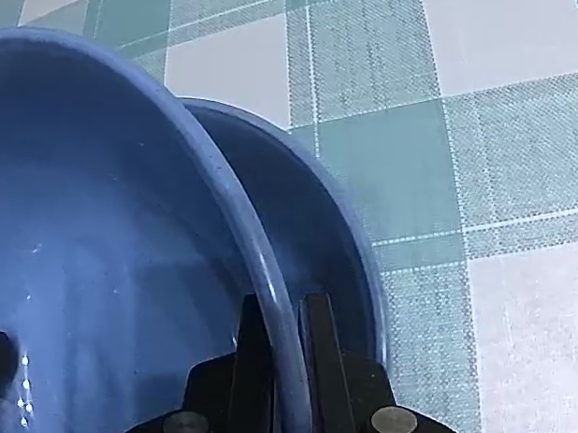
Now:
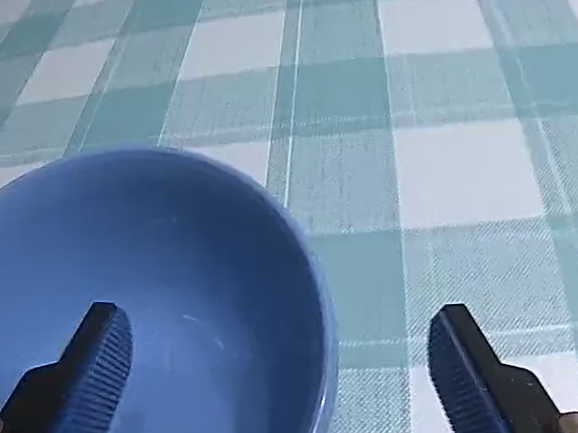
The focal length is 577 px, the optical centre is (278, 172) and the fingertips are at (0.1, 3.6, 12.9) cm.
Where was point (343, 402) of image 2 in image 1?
[402, 307]
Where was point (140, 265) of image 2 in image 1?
[150, 188]
